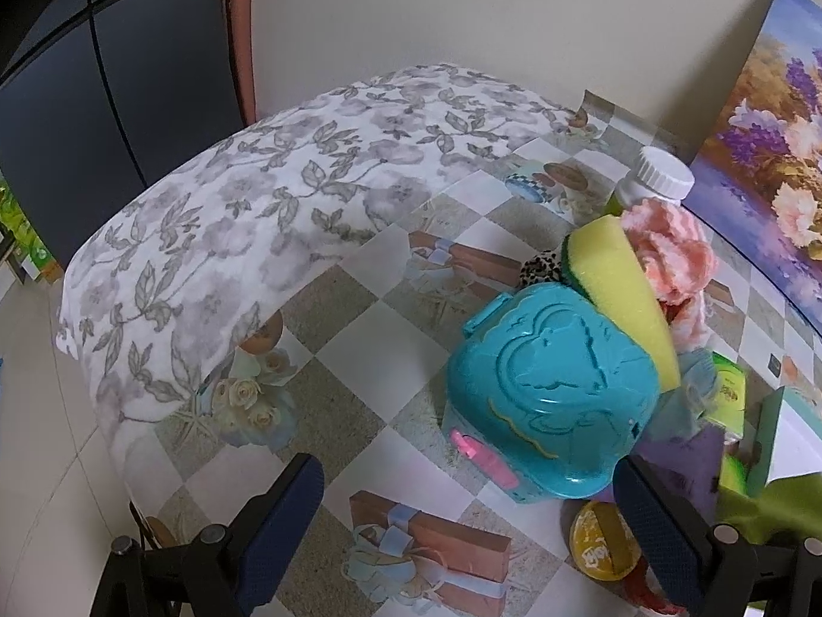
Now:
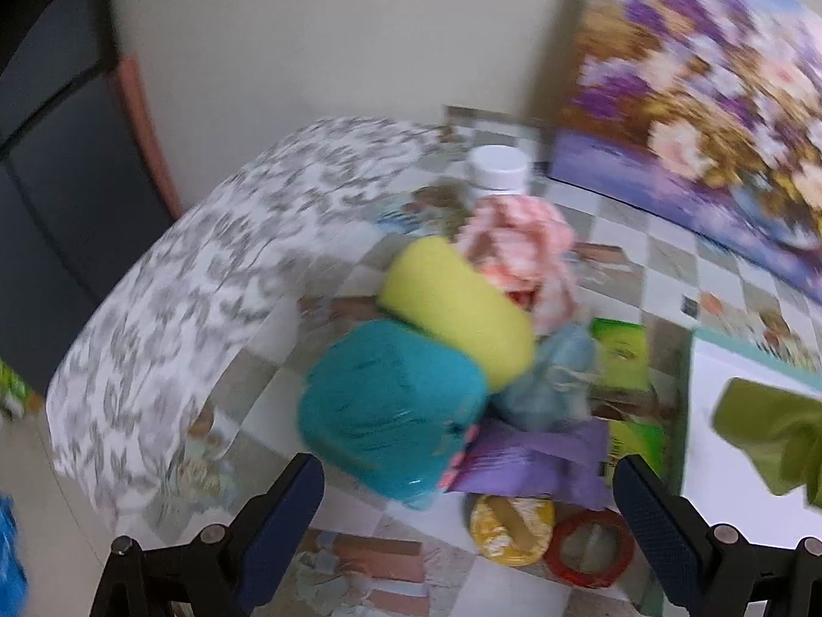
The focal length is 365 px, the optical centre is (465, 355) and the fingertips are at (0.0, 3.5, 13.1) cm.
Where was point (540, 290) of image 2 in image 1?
[685, 307]
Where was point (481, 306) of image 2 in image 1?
[647, 305]
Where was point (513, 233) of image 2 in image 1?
[671, 243]
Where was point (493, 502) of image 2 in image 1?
[600, 510]
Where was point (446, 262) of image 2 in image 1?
[625, 250]
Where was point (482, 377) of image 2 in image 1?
[658, 379]
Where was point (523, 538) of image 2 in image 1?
[619, 553]
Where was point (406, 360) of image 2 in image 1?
[597, 340]
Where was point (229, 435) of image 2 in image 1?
[297, 362]
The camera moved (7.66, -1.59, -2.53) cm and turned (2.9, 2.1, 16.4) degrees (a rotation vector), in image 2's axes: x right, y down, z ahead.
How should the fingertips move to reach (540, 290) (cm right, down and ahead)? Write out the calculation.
Same point in image 1: (685, 307)
Lens distortion: too large to triangulate
Estimated depth ≈ 24.5 cm
Right of the camera ≈ 5.2 cm
Down from the camera ≈ -4.5 cm
From the fingertips = (right, down, depth) − fingertips = (5.2, -4.5, 24.5) − (0.0, 3.5, 13.1) = (5.2, -8.0, 11.4) cm
Between the fingers? no
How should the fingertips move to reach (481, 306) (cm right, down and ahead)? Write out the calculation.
Same point in image 1: (647, 305)
Lens distortion: too large to triangulate
Estimated depth ≈ 20.7 cm
Right of the camera = (x − centre x) × depth / focal length = (481 − 465) × 20.7 / 365 = 0.9 cm
Down from the camera = (y − centre y) × depth / focal length = (306 − 355) × 20.7 / 365 = -2.8 cm
From the fingertips = (right, down, depth) − fingertips = (0.9, -2.8, 20.7) − (0.0, 3.5, 13.1) = (0.9, -6.3, 7.6) cm
Between the fingers? no
